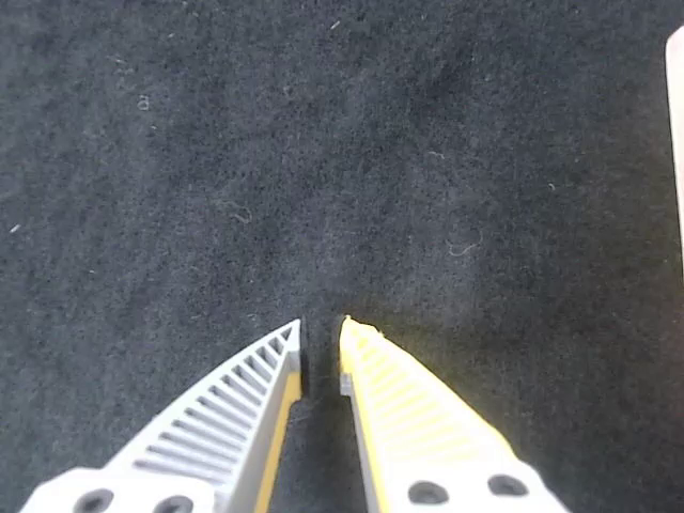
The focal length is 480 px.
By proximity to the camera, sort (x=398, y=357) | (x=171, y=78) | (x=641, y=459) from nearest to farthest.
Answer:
1. (x=398, y=357)
2. (x=641, y=459)
3. (x=171, y=78)

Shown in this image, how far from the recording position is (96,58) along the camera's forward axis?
155 mm

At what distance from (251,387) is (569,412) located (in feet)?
0.30

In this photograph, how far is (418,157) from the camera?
146 mm

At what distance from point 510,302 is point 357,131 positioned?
0.220 ft

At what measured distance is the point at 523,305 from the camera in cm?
13.8

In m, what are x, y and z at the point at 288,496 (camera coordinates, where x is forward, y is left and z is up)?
(0.135, 0.012, -0.068)

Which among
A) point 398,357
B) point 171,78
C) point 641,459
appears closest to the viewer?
point 398,357

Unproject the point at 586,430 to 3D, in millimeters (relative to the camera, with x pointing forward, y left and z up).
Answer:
(133, -70, -49)

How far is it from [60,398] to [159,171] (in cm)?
7.2

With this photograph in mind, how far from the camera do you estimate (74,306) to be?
0.475 feet

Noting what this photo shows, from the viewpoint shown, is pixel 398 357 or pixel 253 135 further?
pixel 253 135

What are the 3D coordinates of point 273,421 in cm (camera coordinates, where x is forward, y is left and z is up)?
(9.3, 1.1, -3.3)

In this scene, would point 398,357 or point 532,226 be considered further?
point 532,226

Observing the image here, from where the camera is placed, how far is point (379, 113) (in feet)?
0.48

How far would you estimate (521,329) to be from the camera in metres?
0.14

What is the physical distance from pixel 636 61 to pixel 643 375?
92 mm

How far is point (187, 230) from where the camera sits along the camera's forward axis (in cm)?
14.6

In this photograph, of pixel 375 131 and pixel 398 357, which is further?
pixel 375 131

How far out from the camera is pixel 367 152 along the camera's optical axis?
0.481ft

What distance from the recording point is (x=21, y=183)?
0.15 metres

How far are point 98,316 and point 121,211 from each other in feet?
0.10

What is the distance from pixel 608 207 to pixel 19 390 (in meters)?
0.18
